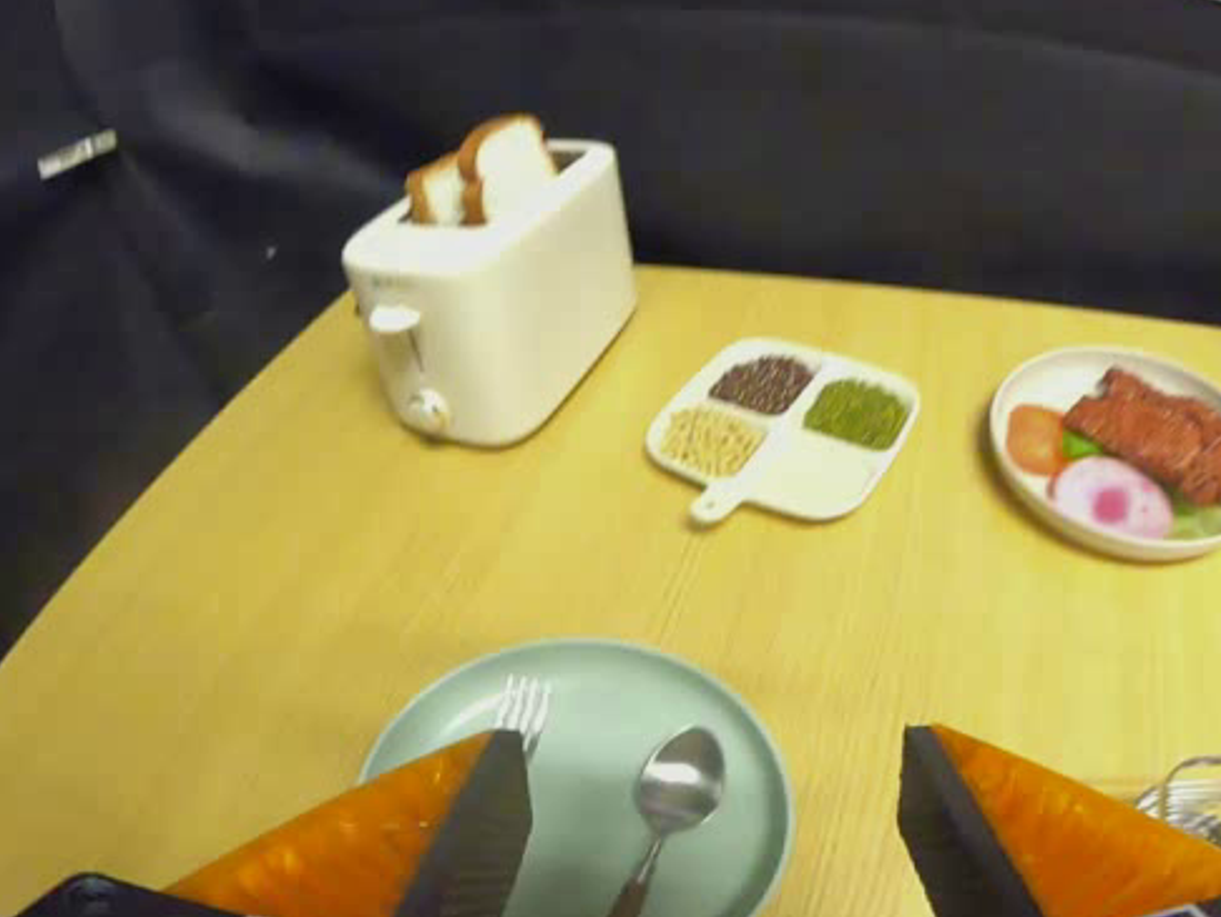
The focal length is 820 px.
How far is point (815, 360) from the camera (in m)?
0.630
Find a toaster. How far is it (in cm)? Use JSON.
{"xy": [488, 292], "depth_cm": 49.7}
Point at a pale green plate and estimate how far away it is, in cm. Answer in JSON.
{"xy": [739, 883], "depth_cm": 30.6}
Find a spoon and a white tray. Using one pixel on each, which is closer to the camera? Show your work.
Spoon: at (639, 868), depth: about 31.7 cm
White tray: at (782, 440), depth: about 54.9 cm
Compare the depths: 31.7 < 54.9
Answer: spoon
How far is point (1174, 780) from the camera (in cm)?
32.8
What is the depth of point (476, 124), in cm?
71.4
